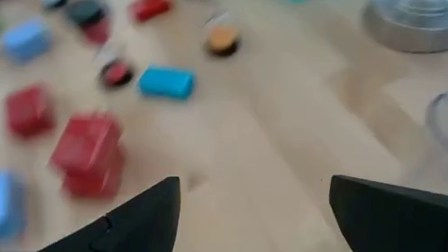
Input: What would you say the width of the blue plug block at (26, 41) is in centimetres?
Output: About 6.5 cm.
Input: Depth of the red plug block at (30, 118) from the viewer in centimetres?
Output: About 34.3 cm.
